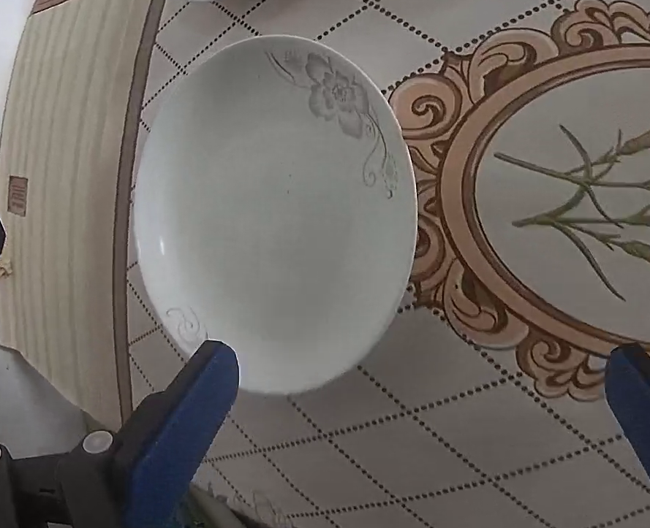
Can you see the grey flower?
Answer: yes
